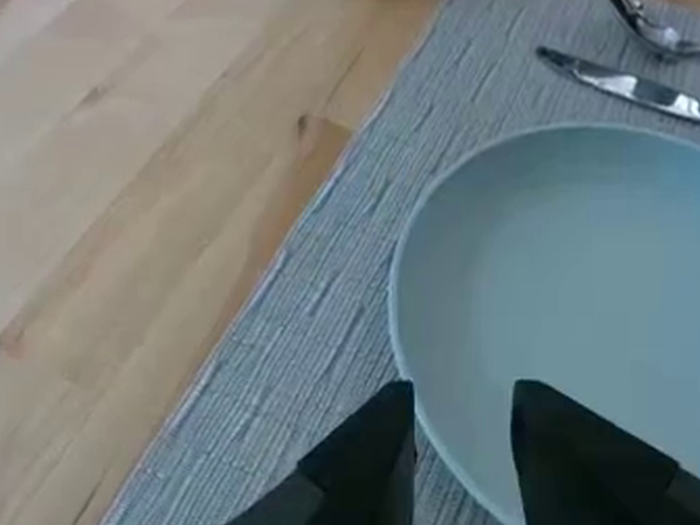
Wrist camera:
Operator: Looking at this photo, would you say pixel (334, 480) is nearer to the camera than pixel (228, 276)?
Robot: Yes
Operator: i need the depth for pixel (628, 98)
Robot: 34.0 cm
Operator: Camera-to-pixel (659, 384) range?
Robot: 25.0 cm
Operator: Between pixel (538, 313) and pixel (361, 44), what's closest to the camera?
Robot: Pixel (538, 313)
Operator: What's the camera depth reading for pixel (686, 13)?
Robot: 38.6 cm
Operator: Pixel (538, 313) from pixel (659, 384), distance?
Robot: 5.3 cm
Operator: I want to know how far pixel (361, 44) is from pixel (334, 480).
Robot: 31.3 cm
